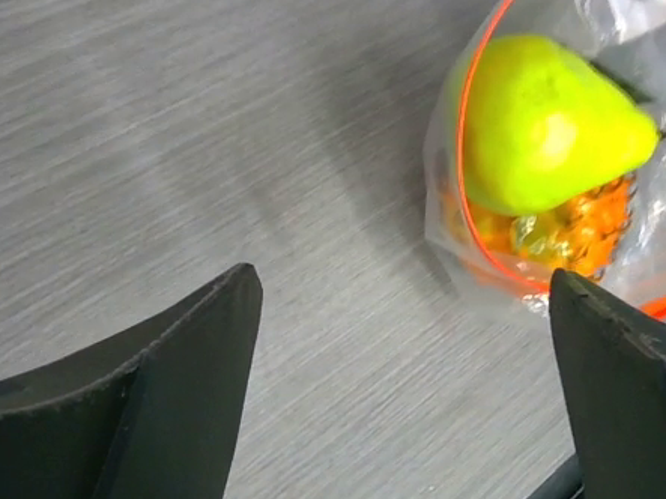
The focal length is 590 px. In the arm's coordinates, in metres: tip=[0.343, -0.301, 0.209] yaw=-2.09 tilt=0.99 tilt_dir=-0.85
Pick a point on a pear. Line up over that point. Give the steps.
Pear: pixel (547, 120)
Going straight down, the gripper lands at: (252, 252)
Gap right in the image ≈ 0.078 m
Gap up in the image ≈ 0.054 m
Image right, in the arm's axes = (cos(yaw), sin(yaw)) = (cos(-2.09), sin(-2.09)) = (-0.496, -0.868)
Image up, in the arm's axes = (-sin(yaw), cos(yaw)) = (0.868, -0.496)
Move = gap right * image right + gap up * image up = 0.078 * (-0.496, -0.868) + 0.054 * (0.868, -0.496) = (0.008, -0.094) m
Goal = tip + move = (0.343, -0.301) + (0.008, -0.094) = (0.351, -0.395) m
Distance to move = sqrt(0.008^2 + (-0.094)^2) = 0.094 m
Lined up before the move (within 0.02 m)? 0.094 >= 0.02, so no
